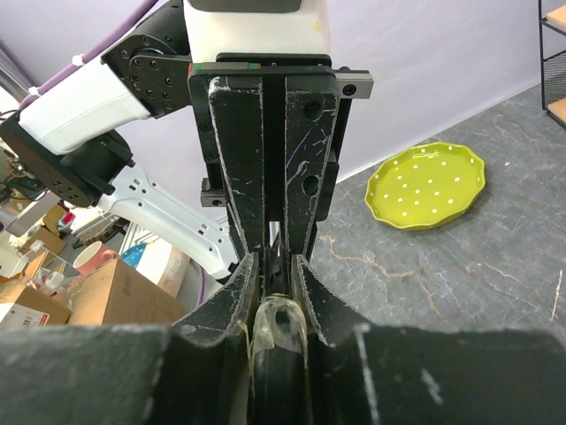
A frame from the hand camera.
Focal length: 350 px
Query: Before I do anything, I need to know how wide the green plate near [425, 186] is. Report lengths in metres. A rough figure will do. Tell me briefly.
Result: In reality, the green plate near [425, 186] is 0.19 metres wide.
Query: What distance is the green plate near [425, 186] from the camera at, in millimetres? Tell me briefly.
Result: The green plate near [425, 186] is at a depth of 594 millimetres.
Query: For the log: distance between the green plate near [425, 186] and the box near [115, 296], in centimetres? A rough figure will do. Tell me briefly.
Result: Straight-line distance, the green plate near [425, 186] to the box near [115, 296]: 55 centimetres.
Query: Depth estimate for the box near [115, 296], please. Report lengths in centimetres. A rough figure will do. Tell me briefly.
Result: Along the camera's viewing axis, the box near [115, 296] is 56 centimetres out.
